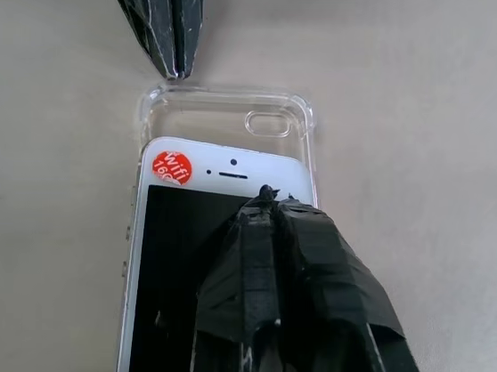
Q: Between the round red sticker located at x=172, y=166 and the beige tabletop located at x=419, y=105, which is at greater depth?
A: beige tabletop
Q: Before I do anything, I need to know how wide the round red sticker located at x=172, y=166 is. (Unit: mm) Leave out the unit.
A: 11
